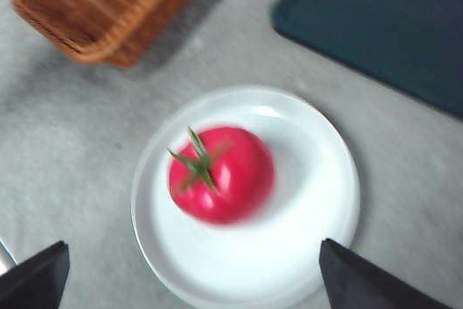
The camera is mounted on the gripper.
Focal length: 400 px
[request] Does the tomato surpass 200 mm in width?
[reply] no
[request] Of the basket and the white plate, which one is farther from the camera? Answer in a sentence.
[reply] Measured from the camera, the farther of the white plate and the basket is the basket.
